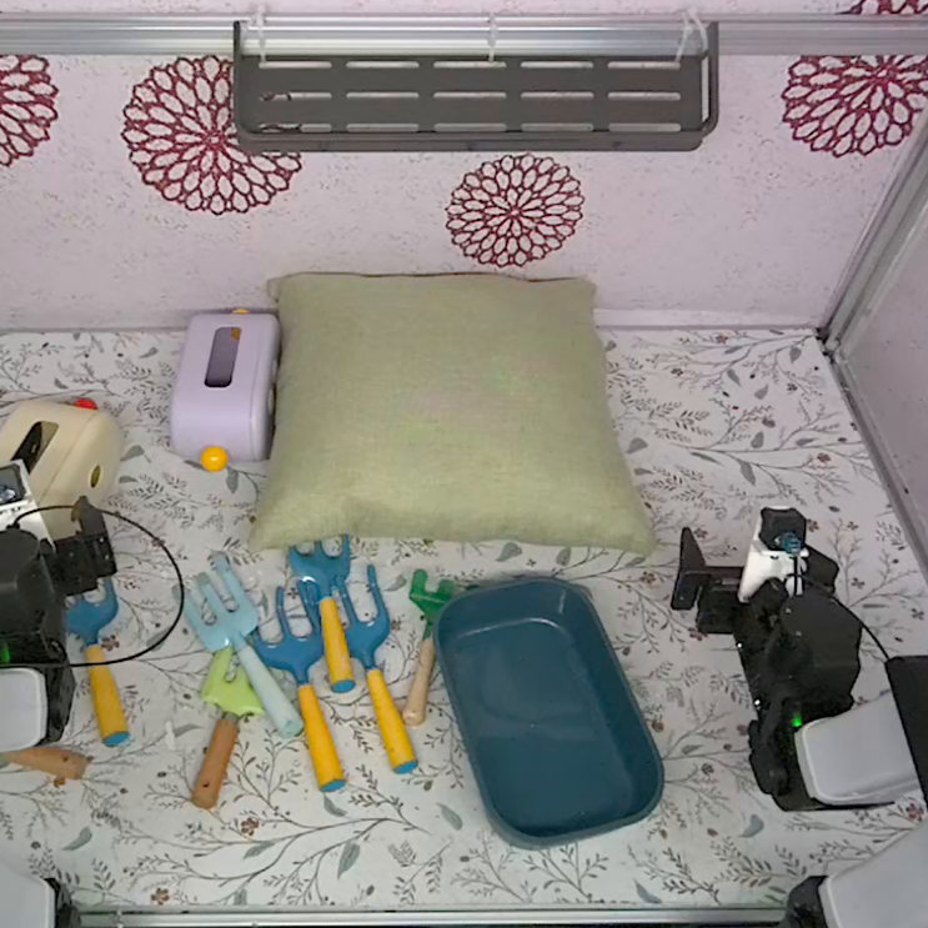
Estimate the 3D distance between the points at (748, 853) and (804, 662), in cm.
23.3
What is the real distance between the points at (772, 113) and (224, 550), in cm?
78.7
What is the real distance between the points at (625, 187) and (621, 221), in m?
0.05
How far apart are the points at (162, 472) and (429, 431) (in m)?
0.33
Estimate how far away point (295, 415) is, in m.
1.04
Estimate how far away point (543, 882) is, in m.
0.81
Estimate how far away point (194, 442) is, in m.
1.05
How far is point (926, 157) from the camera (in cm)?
105.6
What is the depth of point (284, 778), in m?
0.87
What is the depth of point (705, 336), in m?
1.25
